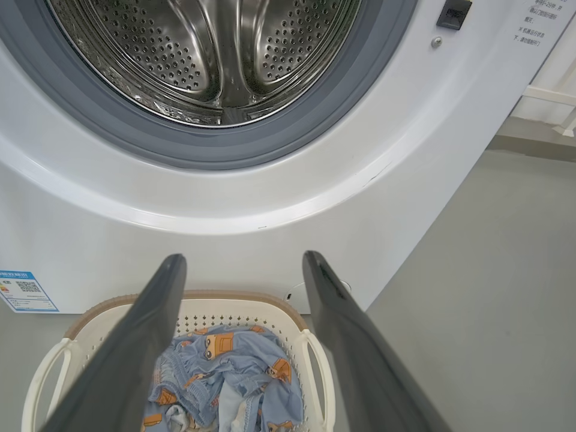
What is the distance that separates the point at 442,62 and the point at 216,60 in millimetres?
212

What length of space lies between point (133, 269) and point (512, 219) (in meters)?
0.964

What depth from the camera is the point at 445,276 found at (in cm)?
65.6

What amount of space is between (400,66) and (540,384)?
1.921ft

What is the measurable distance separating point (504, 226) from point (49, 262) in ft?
3.298

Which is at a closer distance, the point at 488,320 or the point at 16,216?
the point at 16,216

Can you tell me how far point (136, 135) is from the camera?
0.263 meters

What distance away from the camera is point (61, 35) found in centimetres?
23.9

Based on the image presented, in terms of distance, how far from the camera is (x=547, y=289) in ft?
2.274

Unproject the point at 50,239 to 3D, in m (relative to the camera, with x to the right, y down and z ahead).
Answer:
(-0.270, 0.027, 0.301)

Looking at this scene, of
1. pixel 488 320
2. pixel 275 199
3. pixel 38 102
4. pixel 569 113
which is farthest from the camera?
pixel 569 113

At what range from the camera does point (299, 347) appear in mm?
371

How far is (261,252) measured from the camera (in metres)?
0.381

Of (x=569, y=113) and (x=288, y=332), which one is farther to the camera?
(x=569, y=113)

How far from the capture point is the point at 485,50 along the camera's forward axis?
0.253 metres

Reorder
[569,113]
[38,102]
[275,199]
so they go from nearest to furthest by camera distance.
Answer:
[38,102], [275,199], [569,113]

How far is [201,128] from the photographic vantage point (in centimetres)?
30.0

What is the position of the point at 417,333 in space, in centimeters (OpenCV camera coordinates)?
(22.6, 20.6, 54.3)

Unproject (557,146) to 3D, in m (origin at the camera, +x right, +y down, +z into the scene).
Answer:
(1.059, -0.277, 1.226)

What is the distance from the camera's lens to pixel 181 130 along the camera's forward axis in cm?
29.4

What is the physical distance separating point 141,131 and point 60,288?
267 mm

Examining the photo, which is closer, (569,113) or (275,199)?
(275,199)

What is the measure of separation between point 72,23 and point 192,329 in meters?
0.390
